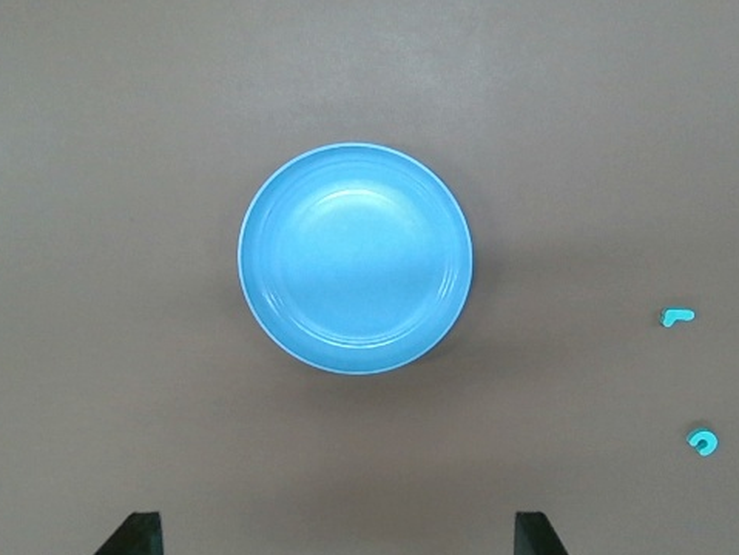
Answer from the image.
How far is point (x=101, y=289) from me, looking through this camera? Give it in m. Tell me briefly.
It's roughly 0.545 metres from the lens.
Which is closer to the camera if you compare point (x=139, y=474) and point (x=118, y=62)? Tell me briefly.
The nearer one is point (x=118, y=62).
Quick one: depth of point (x=534, y=279)? Give it in m. Tell me briefly.
0.519 metres.
Could you work out the distance between point (x=475, y=136) and point (x=534, y=279)? Give it in m. Tell me briefly.
~0.133 metres
